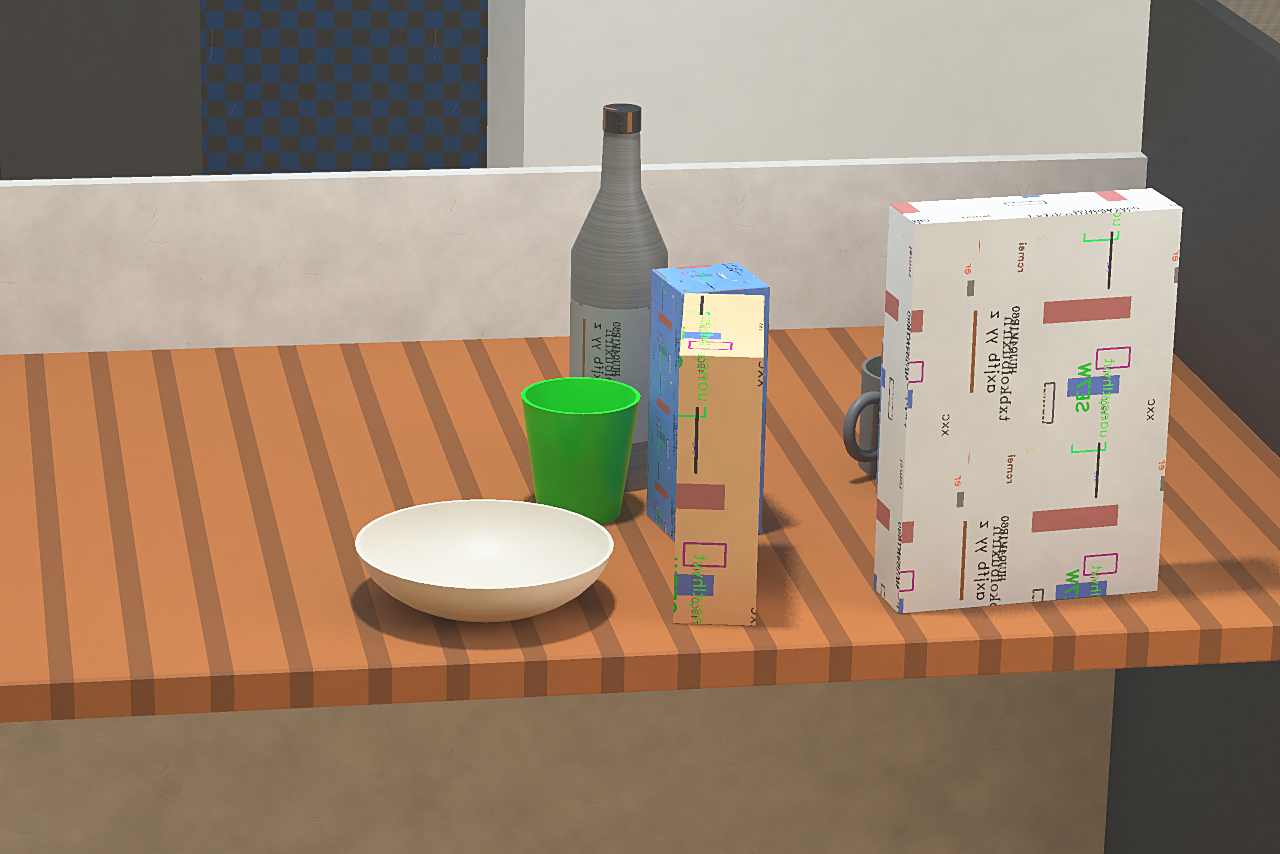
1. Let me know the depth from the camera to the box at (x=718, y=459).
2.73 metres
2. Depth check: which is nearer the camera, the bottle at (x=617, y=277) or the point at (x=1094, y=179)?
the bottle at (x=617, y=277)
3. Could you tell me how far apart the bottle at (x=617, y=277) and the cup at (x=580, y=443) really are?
0.14 metres
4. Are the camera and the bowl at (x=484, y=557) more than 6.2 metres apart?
no
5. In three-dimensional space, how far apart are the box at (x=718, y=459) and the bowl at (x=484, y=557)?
0.23 metres
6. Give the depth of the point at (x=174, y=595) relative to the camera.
2.81 metres
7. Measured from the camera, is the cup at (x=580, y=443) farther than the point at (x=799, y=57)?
no
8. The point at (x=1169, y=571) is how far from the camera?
2.89 metres
